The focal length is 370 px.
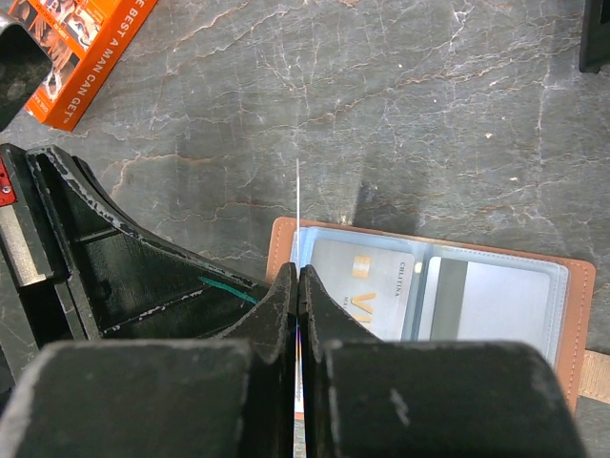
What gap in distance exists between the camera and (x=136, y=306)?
16.1 cm

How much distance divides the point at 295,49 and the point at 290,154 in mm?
67

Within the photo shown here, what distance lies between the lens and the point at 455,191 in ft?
0.650

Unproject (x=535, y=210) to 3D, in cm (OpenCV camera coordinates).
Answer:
(11.6, -1.0, 18.5)

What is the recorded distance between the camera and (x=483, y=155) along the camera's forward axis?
0.636 feet

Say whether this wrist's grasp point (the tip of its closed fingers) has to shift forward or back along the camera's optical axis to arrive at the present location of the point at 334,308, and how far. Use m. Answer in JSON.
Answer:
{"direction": "back", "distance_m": 0.049}

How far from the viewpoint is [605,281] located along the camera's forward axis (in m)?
0.173

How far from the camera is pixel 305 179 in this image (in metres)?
0.229

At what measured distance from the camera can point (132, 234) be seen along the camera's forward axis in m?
0.154

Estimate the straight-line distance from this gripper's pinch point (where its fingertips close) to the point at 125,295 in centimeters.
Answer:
7.6

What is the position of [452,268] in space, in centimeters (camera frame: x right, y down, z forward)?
(7.6, 1.9, 18.9)

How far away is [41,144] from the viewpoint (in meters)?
0.315

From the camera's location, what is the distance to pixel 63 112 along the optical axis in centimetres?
28.6

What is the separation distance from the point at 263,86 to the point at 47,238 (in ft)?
0.521

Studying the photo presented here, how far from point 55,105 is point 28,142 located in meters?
0.071

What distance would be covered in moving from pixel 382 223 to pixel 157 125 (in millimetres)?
178

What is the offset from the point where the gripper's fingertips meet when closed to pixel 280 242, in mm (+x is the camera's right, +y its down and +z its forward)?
(-12, -10, 83)

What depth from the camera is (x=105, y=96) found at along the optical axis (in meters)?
0.291

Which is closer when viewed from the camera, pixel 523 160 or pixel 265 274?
pixel 523 160

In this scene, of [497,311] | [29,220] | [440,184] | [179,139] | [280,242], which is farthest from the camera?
[179,139]

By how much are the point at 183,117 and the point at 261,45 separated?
7.4 cm

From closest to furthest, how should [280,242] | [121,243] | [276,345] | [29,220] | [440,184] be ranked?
[276,345] < [29,220] < [121,243] < [440,184] < [280,242]

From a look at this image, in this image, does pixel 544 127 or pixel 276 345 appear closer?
pixel 276 345

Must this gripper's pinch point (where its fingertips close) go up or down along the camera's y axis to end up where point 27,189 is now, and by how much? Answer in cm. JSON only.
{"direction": "up", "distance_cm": 3.2}

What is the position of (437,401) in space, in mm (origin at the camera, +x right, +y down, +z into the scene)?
(11, 14, 31)

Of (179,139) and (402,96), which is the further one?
(179,139)

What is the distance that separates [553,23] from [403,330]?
6.79 inches
